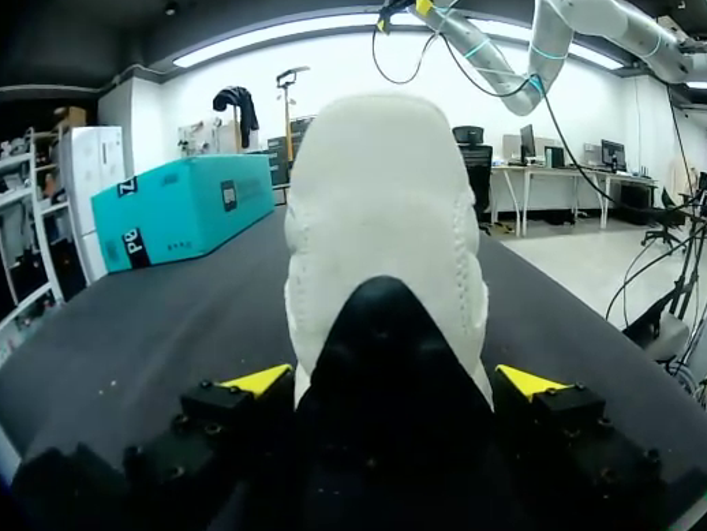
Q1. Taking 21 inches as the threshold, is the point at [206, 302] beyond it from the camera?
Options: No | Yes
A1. No

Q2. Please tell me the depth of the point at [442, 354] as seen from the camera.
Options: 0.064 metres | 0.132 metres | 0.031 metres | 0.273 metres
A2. 0.064 metres

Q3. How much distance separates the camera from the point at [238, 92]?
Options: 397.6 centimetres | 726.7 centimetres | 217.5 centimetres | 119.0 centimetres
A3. 217.5 centimetres

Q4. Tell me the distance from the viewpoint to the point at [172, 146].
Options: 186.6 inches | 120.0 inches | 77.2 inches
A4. 120.0 inches

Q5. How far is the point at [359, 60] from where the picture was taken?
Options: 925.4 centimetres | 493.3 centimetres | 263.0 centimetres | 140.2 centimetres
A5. 263.0 centimetres

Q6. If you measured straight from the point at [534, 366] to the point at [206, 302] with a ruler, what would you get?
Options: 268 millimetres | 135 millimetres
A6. 268 millimetres

